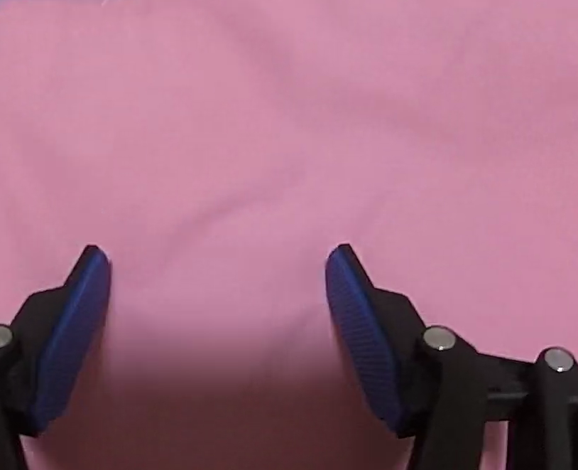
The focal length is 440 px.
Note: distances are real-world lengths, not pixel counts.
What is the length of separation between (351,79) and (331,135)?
2.5 centimetres

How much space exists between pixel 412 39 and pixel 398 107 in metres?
0.034

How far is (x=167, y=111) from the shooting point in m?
0.145

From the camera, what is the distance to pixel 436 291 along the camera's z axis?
12.1cm

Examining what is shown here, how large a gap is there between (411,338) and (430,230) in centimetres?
5.0

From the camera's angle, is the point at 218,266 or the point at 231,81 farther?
the point at 231,81

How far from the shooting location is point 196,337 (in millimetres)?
118

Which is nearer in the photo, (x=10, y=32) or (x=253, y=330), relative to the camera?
(x=253, y=330)

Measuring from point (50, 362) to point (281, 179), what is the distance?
0.291ft

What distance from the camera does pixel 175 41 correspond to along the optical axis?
0.156 metres

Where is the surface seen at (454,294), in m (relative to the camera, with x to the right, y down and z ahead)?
(0.048, 0.019, 0.120)

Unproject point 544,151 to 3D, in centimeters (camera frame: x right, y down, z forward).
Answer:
(9.5, -2.5, 13.9)

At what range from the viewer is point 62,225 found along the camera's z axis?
0.126 meters

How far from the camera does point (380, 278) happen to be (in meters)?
0.124

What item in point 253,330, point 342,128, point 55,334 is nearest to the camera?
point 55,334

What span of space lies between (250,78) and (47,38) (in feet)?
0.306

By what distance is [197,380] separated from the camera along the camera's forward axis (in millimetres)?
113

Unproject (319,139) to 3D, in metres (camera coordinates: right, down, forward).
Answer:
(0.010, -0.032, 0.143)

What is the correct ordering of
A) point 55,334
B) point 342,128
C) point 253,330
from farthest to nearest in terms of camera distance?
point 342,128 → point 253,330 → point 55,334

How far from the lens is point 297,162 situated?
0.460 ft

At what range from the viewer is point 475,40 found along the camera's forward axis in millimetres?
156

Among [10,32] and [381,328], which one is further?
[10,32]

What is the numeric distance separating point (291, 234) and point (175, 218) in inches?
1.40
